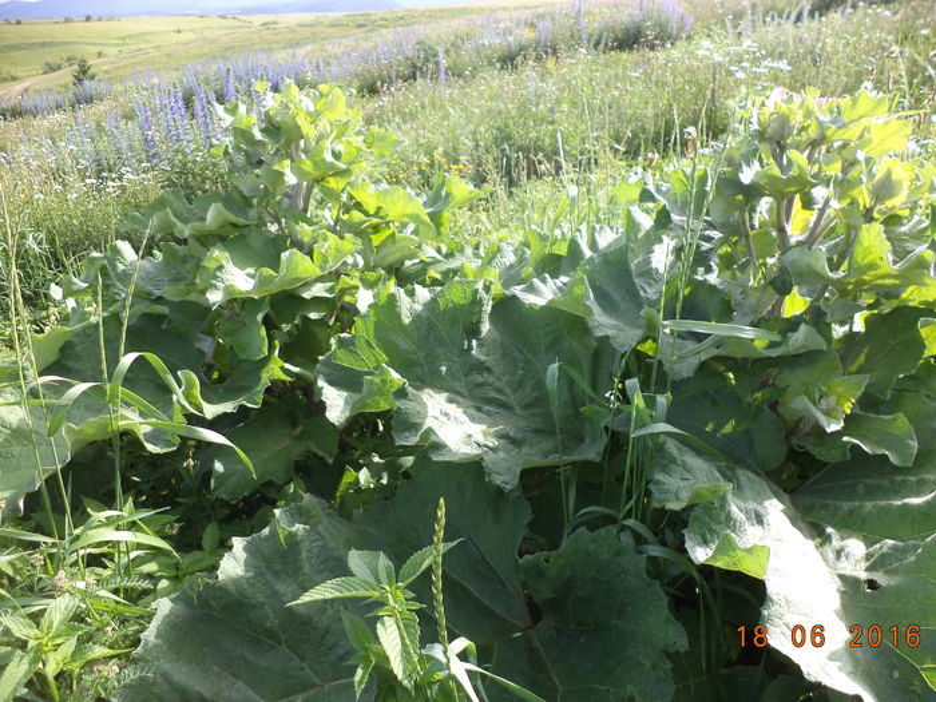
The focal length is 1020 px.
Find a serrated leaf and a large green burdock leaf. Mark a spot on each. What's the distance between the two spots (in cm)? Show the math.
Serrated leaf: pixel (474, 377), depth ≈ 116.6 cm
Large green burdock leaf: pixel (313, 554), depth ≈ 103.5 cm
Gap across the image ≈ 24.1 cm
Depth gap = 116.6 - 103.5 = 13.1 cm
Straight-line distance = sqrt(gap across the image^2 + depth gap^2) = sqrt(24.1^2 + 13.1^2) = 27.4 cm
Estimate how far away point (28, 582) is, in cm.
110.0
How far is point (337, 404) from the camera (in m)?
1.122
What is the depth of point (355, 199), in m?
1.483
